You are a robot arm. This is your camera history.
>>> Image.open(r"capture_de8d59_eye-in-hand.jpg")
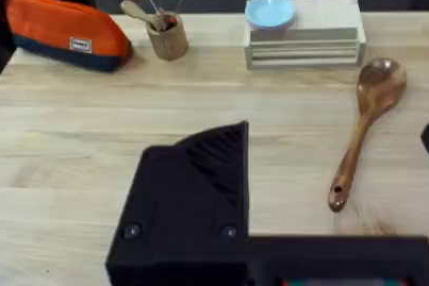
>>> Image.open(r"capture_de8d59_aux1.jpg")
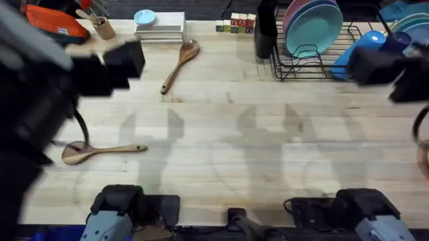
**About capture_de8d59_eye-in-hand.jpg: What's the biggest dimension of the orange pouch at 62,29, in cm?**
~23.2 centimetres

